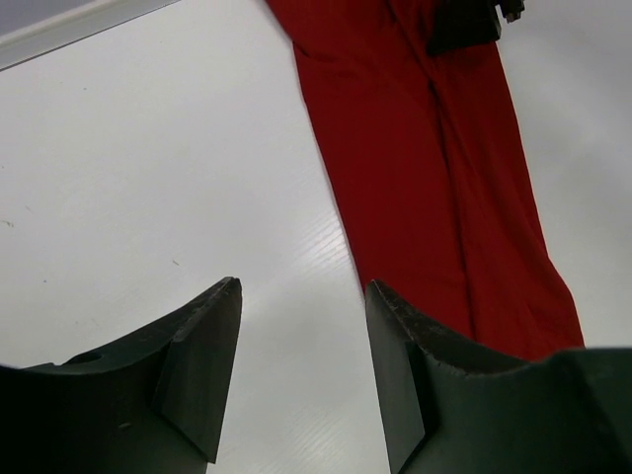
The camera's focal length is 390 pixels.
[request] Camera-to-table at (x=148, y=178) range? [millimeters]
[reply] around 361 millimetres
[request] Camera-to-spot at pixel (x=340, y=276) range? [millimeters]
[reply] around 375 millimetres
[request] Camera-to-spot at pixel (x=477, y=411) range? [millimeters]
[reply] around 52 millimetres
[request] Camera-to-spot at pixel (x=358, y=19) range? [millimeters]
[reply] around 433 millimetres
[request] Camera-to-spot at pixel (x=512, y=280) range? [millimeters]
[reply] around 401 millimetres
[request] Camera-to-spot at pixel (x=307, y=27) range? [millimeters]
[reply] around 419 millimetres
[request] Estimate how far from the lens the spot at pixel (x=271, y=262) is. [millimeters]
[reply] around 365 millimetres
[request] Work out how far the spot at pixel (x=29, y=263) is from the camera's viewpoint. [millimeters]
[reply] around 326 millimetres
